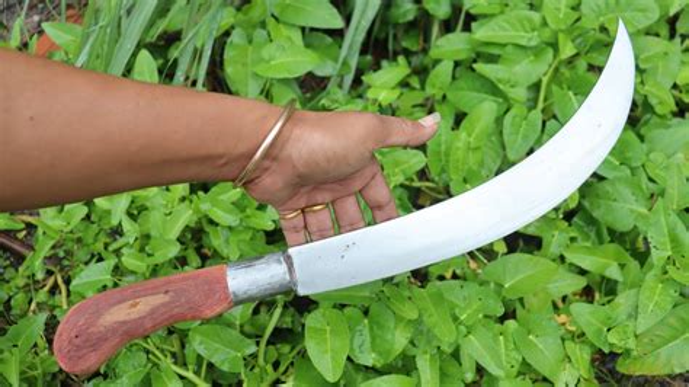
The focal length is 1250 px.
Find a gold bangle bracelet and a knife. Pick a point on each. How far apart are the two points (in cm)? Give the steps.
Gold bangle bracelet: pixel (266, 143), depth ≈ 78.8 cm
Knife: pixel (367, 243), depth ≈ 80.0 cm
Gap in the image plane ≈ 9.0 cm
Depth gap = 80.0 - 78.8 = 1.2 cm
Straight-line distance = sqrt(gap in the image plane^2 + depth gap^2) = sqrt(9.0^2 + 1.2^2) = 9.1 cm
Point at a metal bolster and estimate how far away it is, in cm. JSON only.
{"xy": [260, 278], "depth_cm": 77.6}
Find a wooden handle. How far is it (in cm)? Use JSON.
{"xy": [135, 314], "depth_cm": 77.4}
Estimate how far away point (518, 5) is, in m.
1.002
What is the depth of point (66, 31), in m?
1.009
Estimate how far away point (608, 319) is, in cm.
87.8
